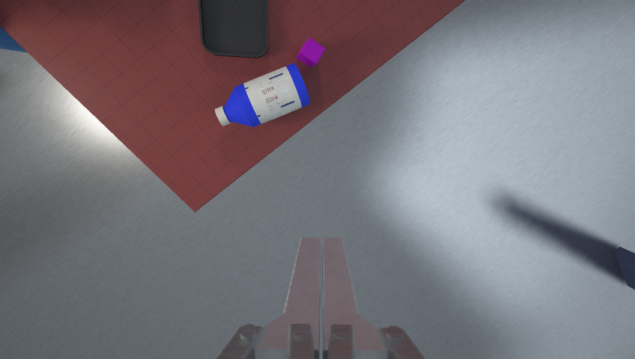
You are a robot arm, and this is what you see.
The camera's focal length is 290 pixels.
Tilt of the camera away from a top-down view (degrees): 20°
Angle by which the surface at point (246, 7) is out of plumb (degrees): 90°
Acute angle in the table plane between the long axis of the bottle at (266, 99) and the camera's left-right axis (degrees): 21°
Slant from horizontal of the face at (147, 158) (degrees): 0°
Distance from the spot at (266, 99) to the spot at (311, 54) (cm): 9.4 centimeters
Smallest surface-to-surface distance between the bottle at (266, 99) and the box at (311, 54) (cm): 1.3 centimeters
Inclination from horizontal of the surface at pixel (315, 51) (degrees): 0°
